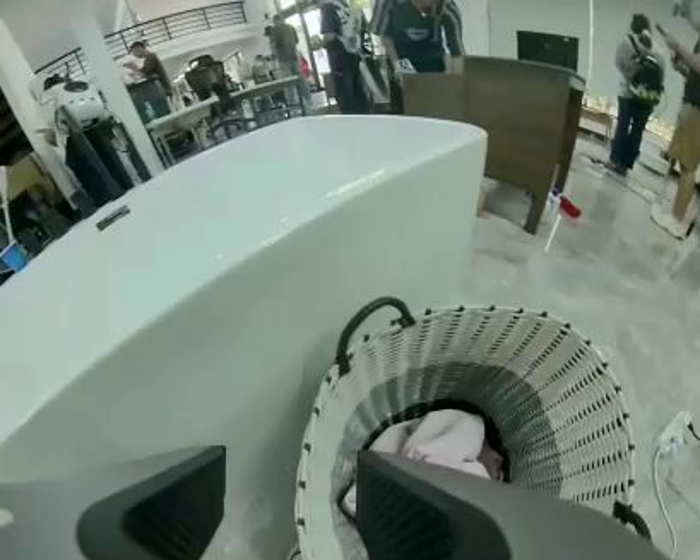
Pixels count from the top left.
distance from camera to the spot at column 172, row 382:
7.5 inches
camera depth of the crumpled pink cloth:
15.2 inches
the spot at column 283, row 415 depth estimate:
13.3 inches
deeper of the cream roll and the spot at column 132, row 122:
Not in view
